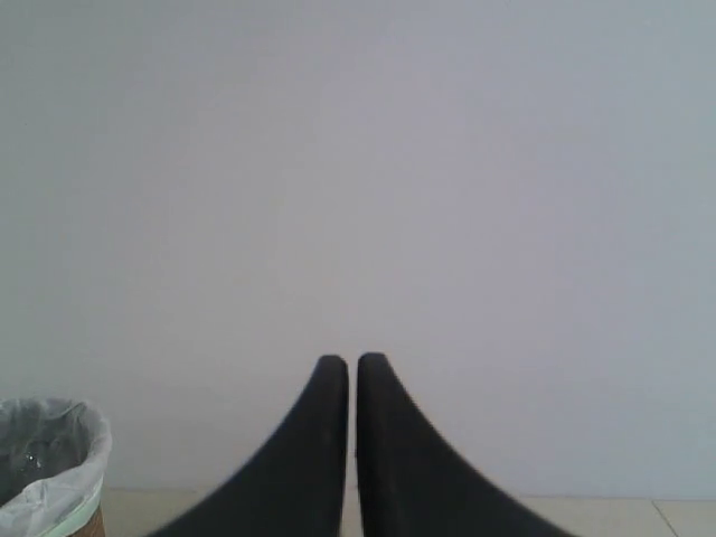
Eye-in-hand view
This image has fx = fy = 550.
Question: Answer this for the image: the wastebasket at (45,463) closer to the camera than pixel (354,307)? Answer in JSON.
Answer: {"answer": true}

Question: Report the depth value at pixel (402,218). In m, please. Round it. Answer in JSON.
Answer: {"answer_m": 0.74}

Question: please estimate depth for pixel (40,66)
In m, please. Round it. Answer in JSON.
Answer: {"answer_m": 0.73}

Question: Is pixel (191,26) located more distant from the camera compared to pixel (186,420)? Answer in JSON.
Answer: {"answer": false}

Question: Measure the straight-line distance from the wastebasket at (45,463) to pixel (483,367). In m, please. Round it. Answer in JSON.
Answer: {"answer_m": 0.56}

